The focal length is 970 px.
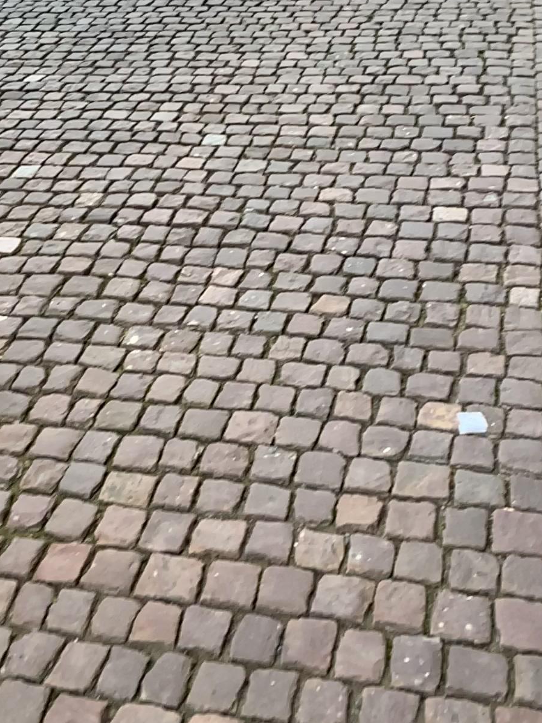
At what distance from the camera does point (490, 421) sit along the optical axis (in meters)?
2.21

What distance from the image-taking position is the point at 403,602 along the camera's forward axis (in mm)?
1803

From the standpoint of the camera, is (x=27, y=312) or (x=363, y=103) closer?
(x=27, y=312)

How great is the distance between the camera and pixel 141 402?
92.1 inches

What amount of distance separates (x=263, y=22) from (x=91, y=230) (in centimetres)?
231

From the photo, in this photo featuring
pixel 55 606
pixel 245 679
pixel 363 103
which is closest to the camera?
pixel 245 679

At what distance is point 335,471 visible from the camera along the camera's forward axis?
82.9 inches

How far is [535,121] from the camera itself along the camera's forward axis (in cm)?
356

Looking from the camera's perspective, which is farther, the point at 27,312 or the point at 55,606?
the point at 27,312

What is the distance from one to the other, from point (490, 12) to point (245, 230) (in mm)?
2494

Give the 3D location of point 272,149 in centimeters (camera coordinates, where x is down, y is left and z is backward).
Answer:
(-78, -1, -352)

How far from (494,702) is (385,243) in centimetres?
156

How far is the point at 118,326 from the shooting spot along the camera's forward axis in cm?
262

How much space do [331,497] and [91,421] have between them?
62 cm

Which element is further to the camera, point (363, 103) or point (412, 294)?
point (363, 103)

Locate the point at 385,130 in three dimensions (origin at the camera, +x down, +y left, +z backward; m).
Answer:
(-0.86, -0.43, -3.58)

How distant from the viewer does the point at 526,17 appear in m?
4.65

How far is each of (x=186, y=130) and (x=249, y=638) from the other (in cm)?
240

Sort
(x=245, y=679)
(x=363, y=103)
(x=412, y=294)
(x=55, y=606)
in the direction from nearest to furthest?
1. (x=245, y=679)
2. (x=55, y=606)
3. (x=412, y=294)
4. (x=363, y=103)

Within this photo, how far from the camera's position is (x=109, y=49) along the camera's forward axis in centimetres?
464

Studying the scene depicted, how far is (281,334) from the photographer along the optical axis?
254 cm

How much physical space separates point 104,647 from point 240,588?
27cm

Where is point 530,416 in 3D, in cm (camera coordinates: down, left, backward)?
(12, -59, -221)
